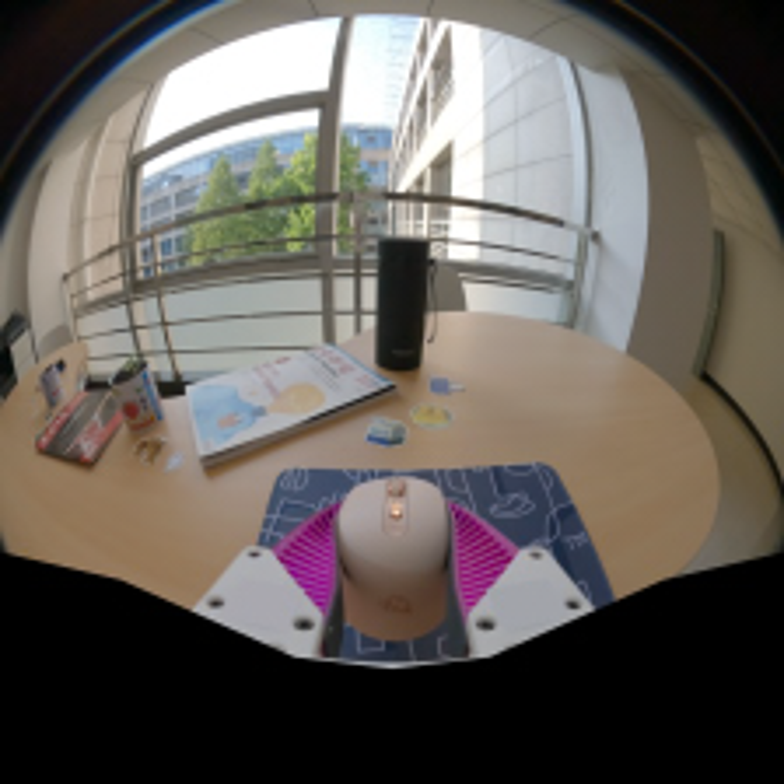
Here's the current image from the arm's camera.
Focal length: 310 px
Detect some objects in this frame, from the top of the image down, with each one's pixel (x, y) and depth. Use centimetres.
- black cylindrical bottle: [400, 309], 46.3 cm
- blue sticker: [442, 386], 48.4 cm
- white book: [243, 411], 38.8 cm
- yellow round sticker: [428, 414], 41.7 cm
- blue white sticker: [383, 432], 38.2 cm
- brown sticker: [145, 449], 31.1 cm
- dark blue mouse pad: [526, 502], 28.4 cm

